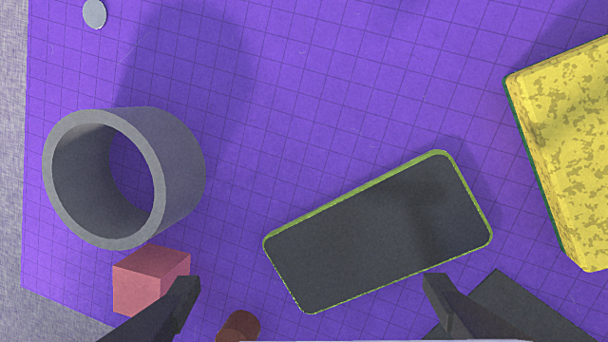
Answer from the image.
Prompt: In this wrist-cam shot, is the coin located at (x=95, y=13) on the left or the right side of the fingers?
[A] left
[B] right
Response: A

Prompt: sideways and vertical correction to aim the gripper at the roll of tape located at (x=95, y=186)?
[A] 16 cm to the left, 2 cm up
[B] 16 cm to the right, 2 cm up
Response: A

Prompt: Q: lateral offset of the cylinder located at (x=239, y=328) from the end effector's fingertips.
[A] 5 cm to the right
[B] 5 cm to the left
Response: B

